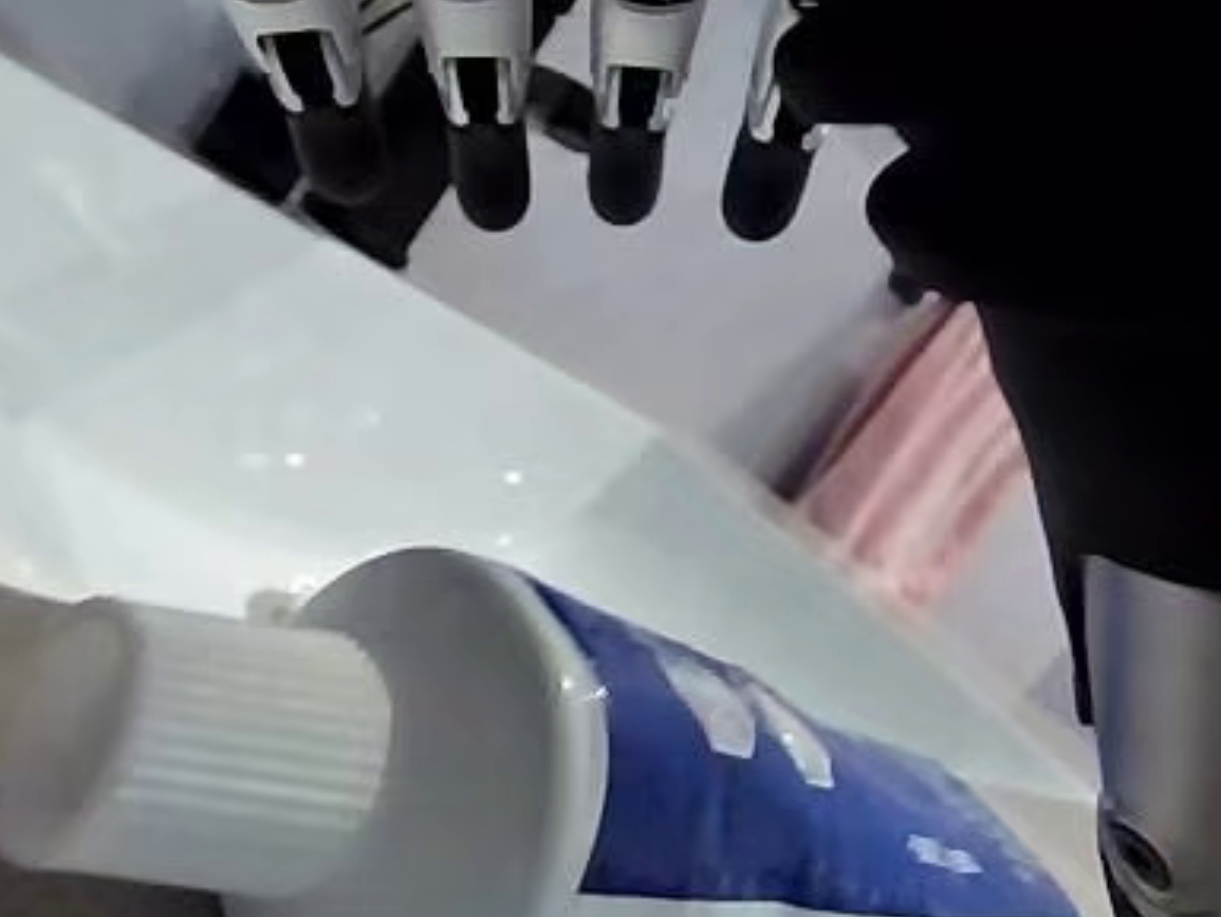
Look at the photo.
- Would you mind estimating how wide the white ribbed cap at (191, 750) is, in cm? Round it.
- Approx. 3 centimeters
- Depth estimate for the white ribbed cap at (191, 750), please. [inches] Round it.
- Approx. 3 inches
